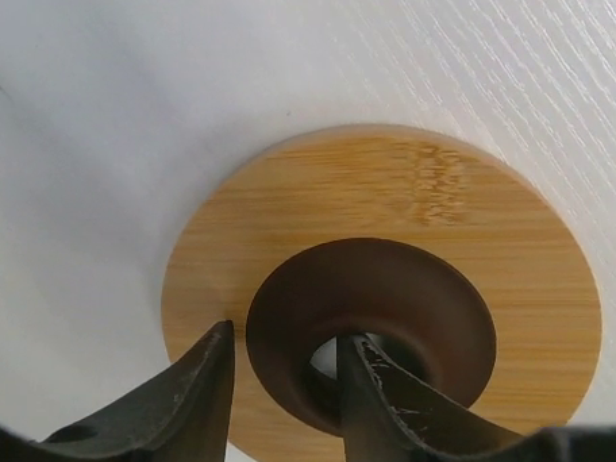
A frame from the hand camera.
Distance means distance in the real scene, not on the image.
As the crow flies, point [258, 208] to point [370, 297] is 0.04 m.
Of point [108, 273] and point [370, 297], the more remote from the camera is point [108, 273].
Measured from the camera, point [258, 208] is 0.14 m away.
